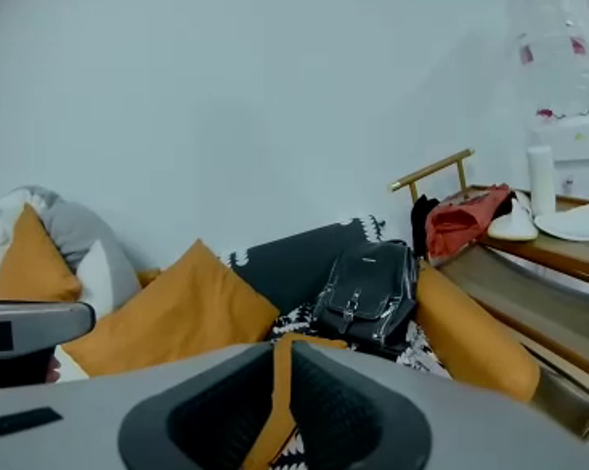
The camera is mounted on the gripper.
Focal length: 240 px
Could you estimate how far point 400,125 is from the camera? around 757 mm
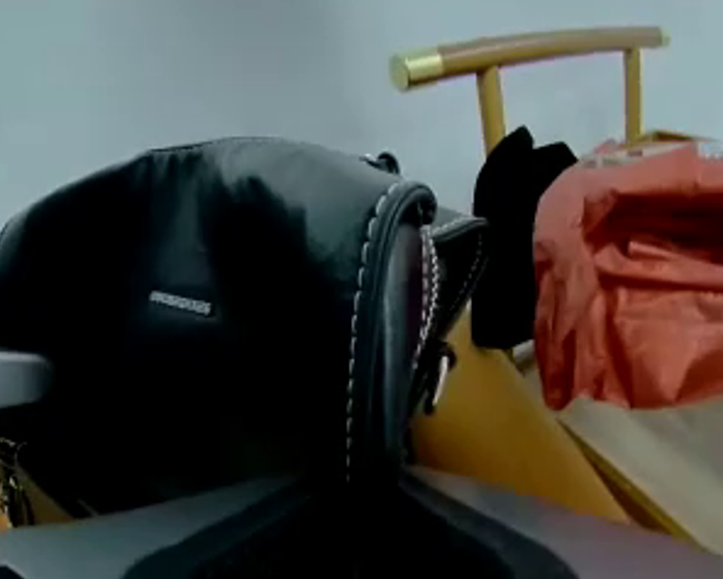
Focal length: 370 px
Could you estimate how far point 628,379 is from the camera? around 157 mm
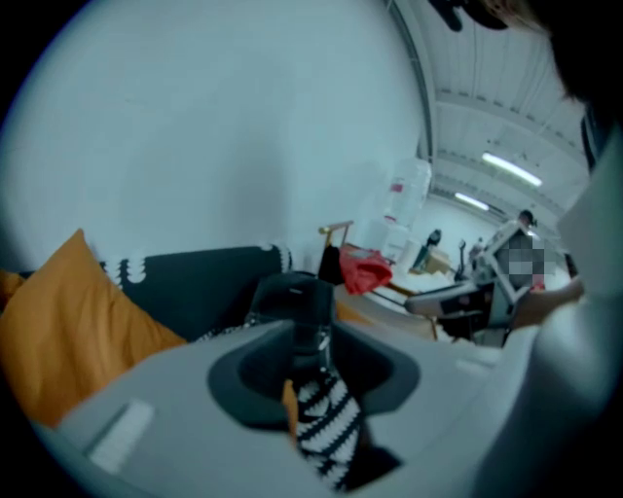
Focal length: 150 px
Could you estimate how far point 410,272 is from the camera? around 579 mm
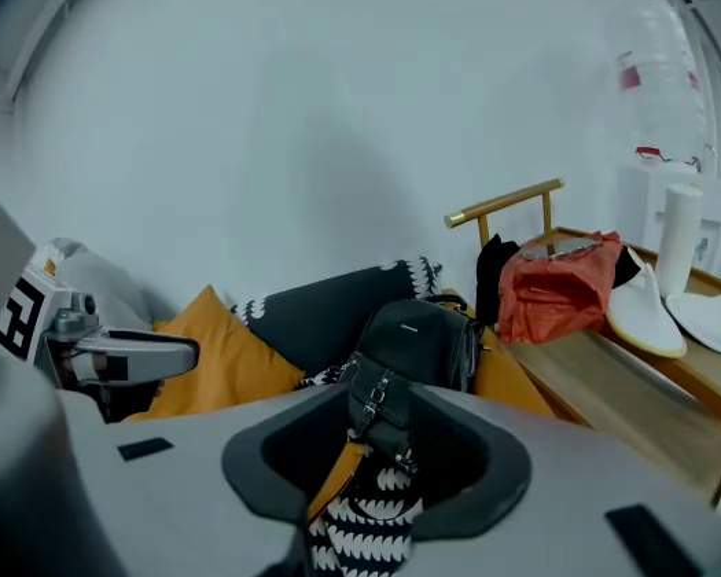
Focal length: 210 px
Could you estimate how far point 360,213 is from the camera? around 492 mm
